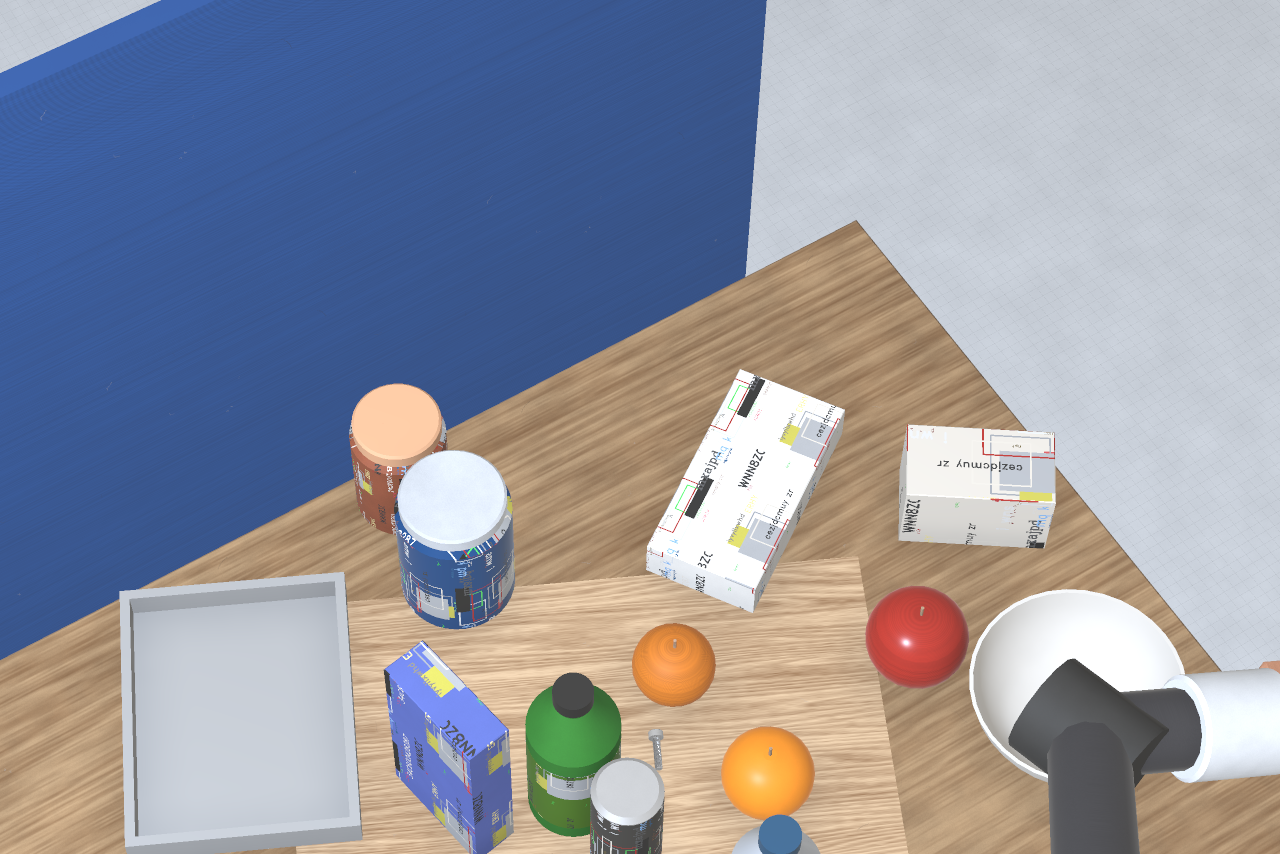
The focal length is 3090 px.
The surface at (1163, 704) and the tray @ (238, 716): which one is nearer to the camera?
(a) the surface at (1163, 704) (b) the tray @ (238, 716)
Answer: (a)
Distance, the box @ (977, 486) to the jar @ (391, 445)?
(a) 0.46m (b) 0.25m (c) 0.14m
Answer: (a)
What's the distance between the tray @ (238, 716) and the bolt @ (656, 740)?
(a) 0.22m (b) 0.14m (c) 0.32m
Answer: (c)
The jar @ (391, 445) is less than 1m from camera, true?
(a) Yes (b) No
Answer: (b)
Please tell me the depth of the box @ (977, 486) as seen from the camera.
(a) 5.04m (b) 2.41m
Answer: (b)
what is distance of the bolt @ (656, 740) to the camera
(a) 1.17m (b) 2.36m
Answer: (b)
